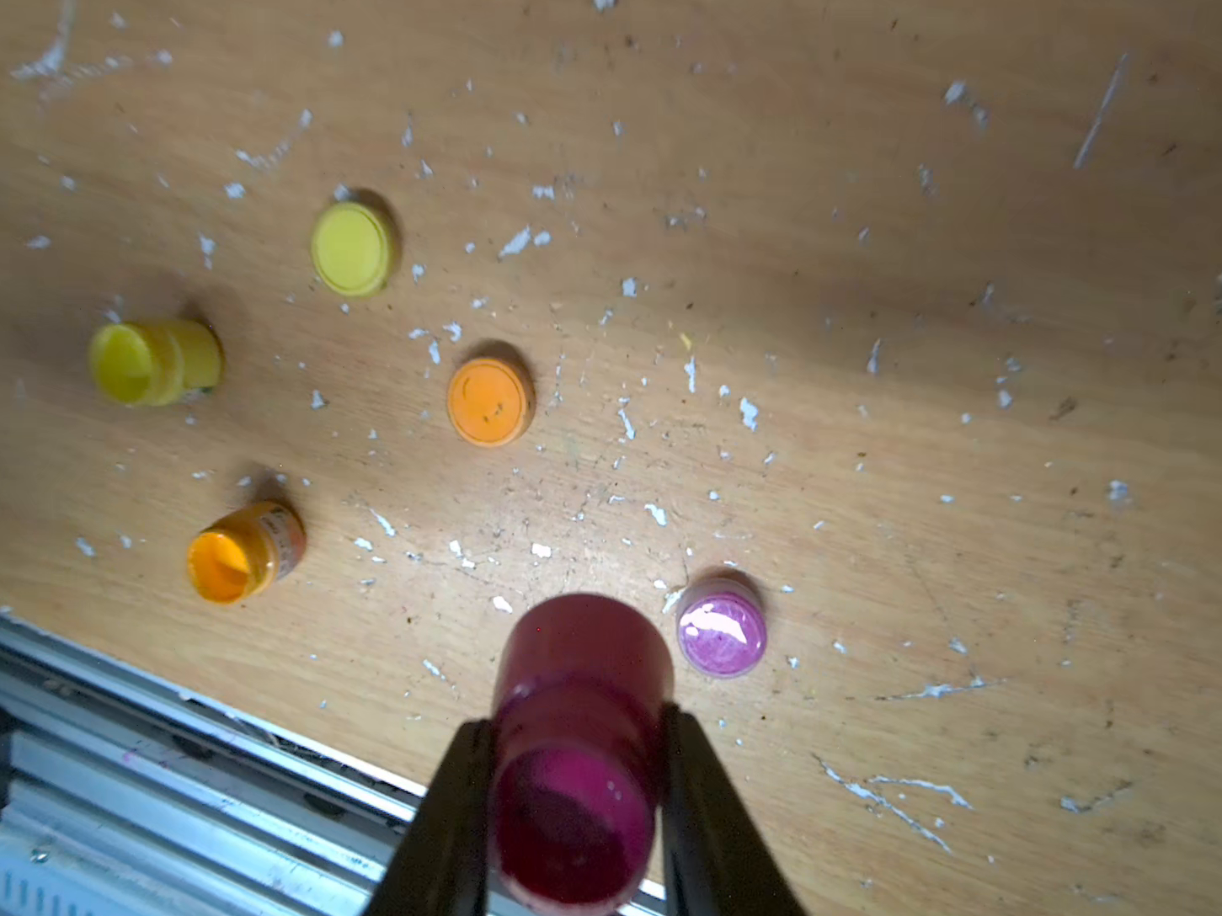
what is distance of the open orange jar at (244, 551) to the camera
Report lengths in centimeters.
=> Around 22.4 centimeters.
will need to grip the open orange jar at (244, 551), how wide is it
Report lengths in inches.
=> roughly 1.3 inches
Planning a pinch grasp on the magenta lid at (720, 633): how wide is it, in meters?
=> Around 0.033 meters across.
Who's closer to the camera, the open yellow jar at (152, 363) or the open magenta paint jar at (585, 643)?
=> It looks like the open magenta paint jar is nearer.
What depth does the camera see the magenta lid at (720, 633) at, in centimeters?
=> I'd say 21.1 centimeters.
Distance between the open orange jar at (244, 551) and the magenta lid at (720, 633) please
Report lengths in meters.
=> It's about 0.187 meters.
